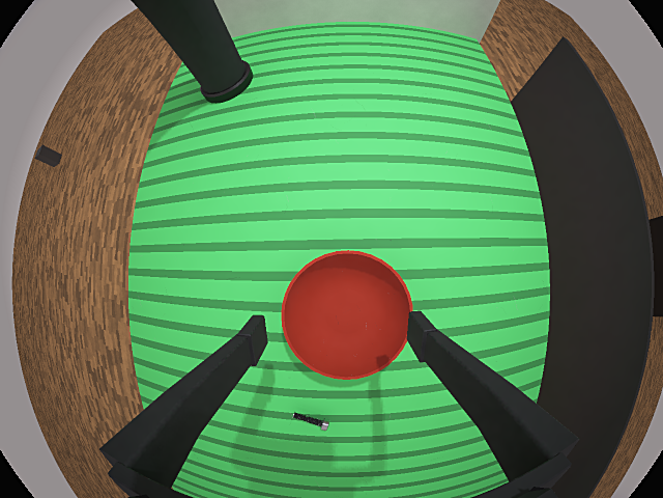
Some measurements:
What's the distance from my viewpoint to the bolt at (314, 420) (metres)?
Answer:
0.231
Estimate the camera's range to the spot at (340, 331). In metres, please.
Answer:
0.249
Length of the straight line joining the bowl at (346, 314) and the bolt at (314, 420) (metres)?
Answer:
0.135
